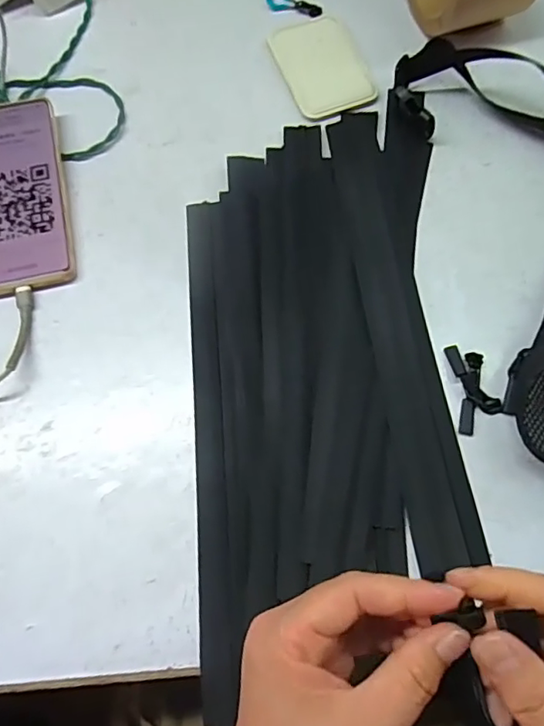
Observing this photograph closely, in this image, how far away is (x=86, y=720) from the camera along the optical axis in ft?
1.979

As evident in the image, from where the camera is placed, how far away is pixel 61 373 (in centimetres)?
38.3

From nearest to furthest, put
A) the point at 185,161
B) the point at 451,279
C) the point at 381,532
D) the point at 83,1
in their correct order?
1. the point at 381,532
2. the point at 451,279
3. the point at 185,161
4. the point at 83,1

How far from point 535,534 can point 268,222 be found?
27.9cm

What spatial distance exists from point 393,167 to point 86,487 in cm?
32.9

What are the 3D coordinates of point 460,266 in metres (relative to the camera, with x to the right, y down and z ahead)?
(0.141, -0.073, 0.403)

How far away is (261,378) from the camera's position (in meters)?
0.367

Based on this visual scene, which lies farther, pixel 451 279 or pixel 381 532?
pixel 451 279

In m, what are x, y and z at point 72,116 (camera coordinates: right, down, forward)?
(-0.168, -0.208, 0.454)

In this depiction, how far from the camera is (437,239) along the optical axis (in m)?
0.410

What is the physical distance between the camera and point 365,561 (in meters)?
0.330

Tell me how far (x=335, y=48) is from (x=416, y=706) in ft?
1.551

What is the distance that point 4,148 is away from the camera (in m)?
0.427

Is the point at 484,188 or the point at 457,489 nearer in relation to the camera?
the point at 457,489

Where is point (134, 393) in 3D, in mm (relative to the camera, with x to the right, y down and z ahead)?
(-96, 21, 377)

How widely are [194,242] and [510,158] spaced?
0.261m

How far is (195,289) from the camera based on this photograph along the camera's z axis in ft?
1.320

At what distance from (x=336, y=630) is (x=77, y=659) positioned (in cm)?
18.2

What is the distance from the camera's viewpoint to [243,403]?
365 mm

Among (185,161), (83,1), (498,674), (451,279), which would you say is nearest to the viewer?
(498,674)

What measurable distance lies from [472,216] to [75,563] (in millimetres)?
374

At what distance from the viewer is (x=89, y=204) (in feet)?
1.405
